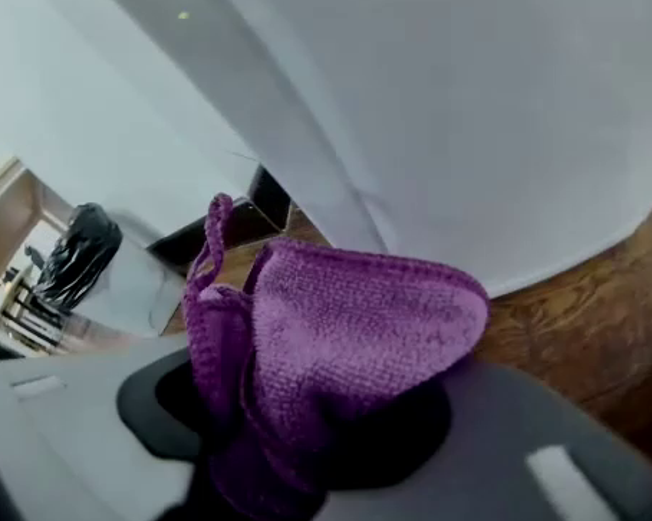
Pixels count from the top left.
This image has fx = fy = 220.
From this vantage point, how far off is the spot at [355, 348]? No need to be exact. Around 8 centimeters
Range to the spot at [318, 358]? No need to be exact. Around 8 centimeters
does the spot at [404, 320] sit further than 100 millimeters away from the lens No
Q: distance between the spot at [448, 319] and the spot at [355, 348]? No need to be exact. Around 3 centimeters
